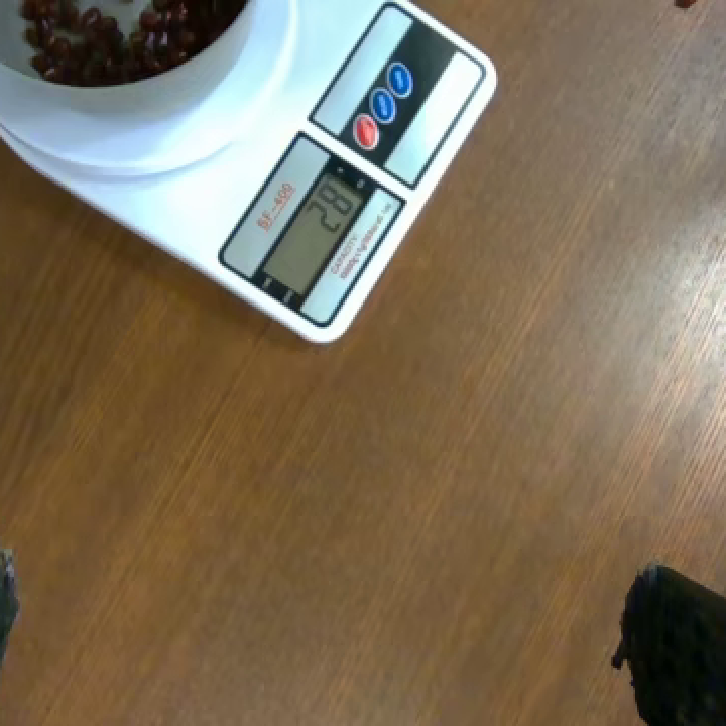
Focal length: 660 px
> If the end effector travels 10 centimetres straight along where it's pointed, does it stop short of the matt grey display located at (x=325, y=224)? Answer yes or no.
yes
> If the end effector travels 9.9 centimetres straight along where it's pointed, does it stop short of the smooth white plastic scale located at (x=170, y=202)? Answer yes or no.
yes
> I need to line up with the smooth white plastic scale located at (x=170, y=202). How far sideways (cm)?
For the smooth white plastic scale located at (x=170, y=202): 7 centimetres to the left.
